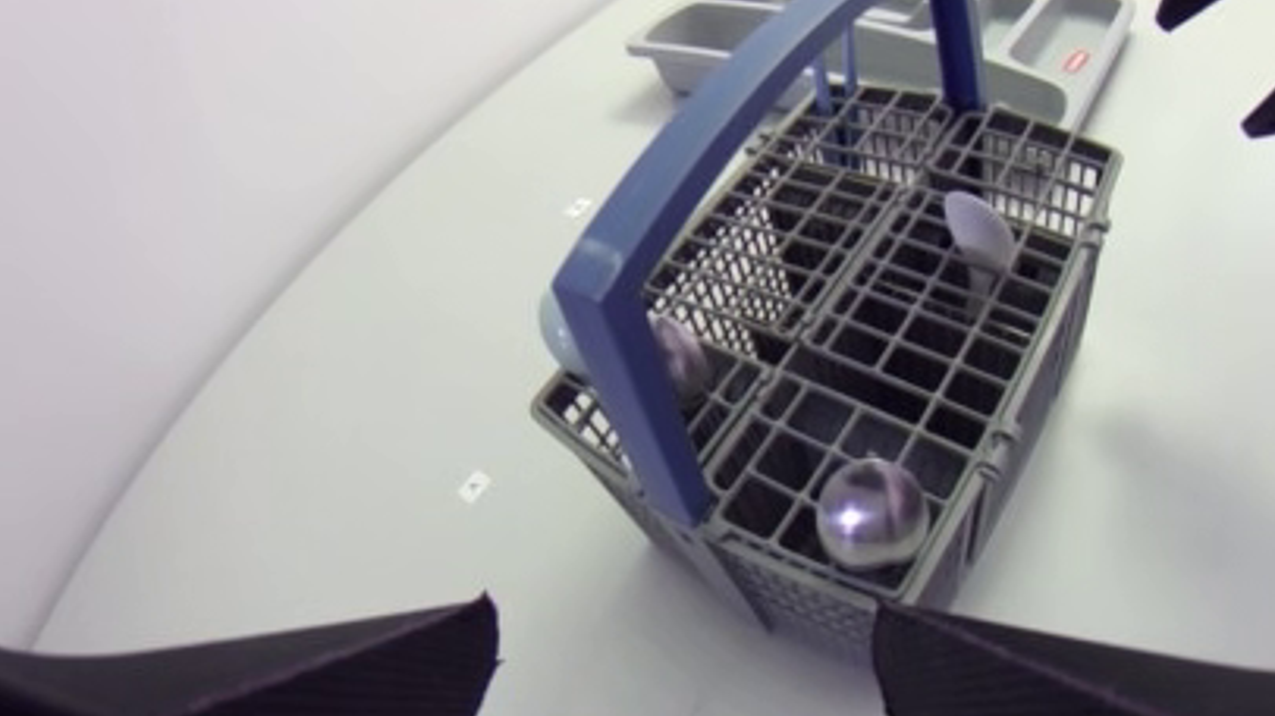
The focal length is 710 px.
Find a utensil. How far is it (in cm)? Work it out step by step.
Position in the image: (871, 516)
Opposite edges: (860, 459), (882, 566)
Apparent size = sqrt((882 - 860)^2 + (566 - 459)^2) = 109 px
Physical size ≈ 2.9 cm
Distance = focal length * physical size / apparent size = 710 * 2.9 / 109 = 18.9 cm
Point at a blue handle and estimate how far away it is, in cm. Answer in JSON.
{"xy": [654, 199], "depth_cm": 14.6}
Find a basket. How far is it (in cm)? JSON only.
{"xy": [880, 362], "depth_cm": 21.8}
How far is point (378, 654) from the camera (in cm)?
7.2
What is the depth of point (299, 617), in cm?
38.3
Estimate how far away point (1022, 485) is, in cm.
30.5
